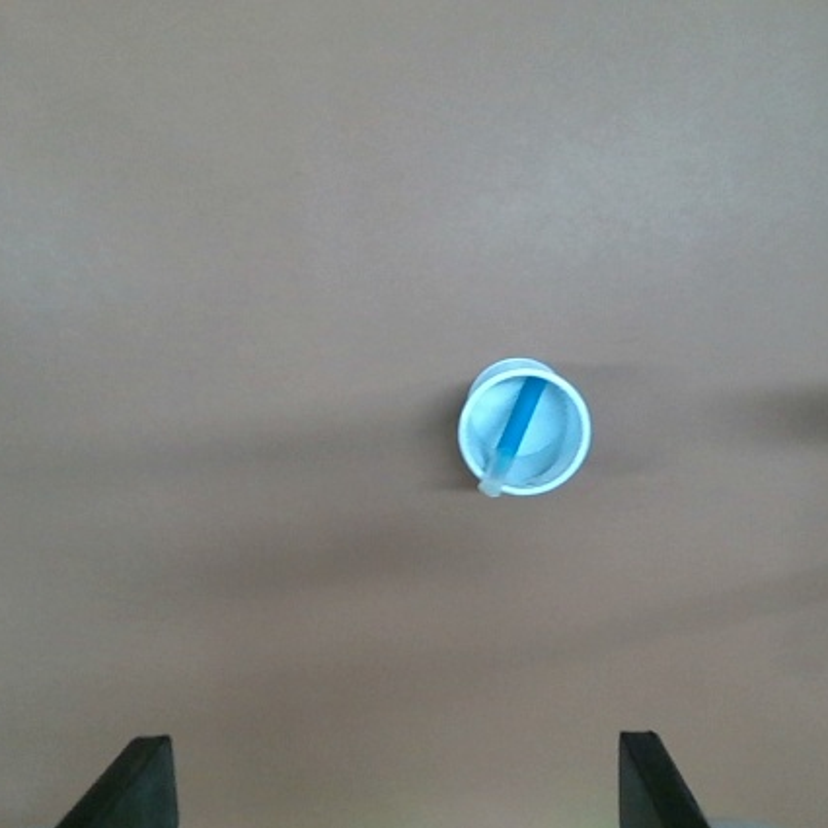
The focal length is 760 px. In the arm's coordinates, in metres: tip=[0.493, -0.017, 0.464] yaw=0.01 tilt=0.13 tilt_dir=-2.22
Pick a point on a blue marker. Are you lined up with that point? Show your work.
Blue marker: pixel (505, 452)
Spot straight below the gripper: (469, 439)
Gap right in the image ≈ 0.026 m
Gap up in the image ≈ -0.011 m
Image right, in the arm's axes = (cos(yaw), sin(yaw)) = (cos(0.01), sin(0.01)) = (1.000, 0.010)
Image up, in the arm's axes = (-sin(yaw), cos(yaw)) = (-0.010, 1.000)
Move = gap right × image right + gap up × image up = 0.026 × (1.000, 0.010) + (-0.011) × (-0.010, 1.000) = (0.026, -0.011) m
New position = tip + move = (0.493, -0.017) + (0.026, -0.011) = (0.519, -0.028) m
Length of the move = √(0.026² + (-0.011)²) = 0.028 m
Lined up (within 0.02 m)? 0.028 ≥ 0.02, so no
